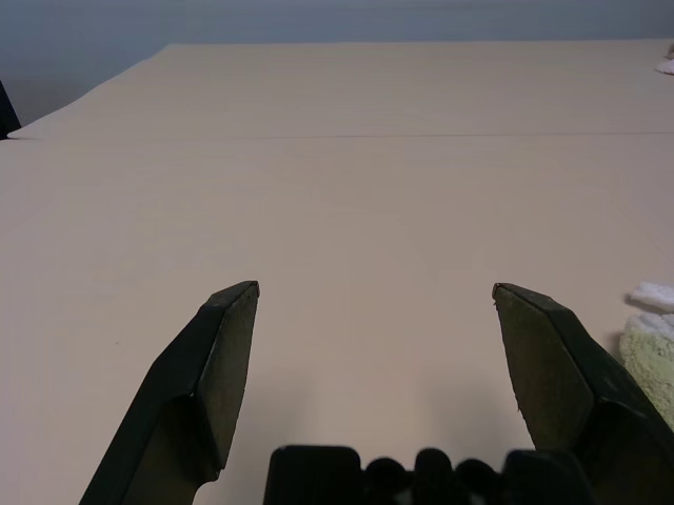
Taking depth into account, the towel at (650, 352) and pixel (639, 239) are 12.4 cm apart.
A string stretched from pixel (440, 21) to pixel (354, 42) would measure 18.9 cm.
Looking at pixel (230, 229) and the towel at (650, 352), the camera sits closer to the towel at (650, 352).
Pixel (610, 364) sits 8.2 cm from the camera.
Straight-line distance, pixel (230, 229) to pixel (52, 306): 11.1 cm.
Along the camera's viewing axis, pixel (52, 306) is 22.2 cm out.
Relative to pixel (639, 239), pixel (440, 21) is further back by 60.8 cm.
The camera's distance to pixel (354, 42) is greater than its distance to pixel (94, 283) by 65.9 cm.
